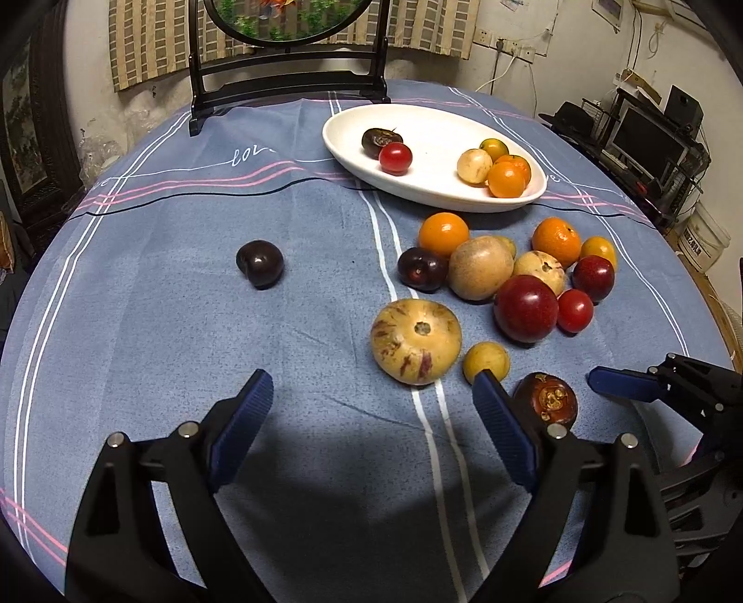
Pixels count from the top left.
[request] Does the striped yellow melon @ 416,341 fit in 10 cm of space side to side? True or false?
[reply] True
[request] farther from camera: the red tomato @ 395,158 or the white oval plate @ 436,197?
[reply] The red tomato
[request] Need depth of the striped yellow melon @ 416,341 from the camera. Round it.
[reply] ~0.13 m
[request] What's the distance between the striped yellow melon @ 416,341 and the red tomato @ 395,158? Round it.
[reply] ~0.19 m
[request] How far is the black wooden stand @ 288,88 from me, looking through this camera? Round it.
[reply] ~0.40 m
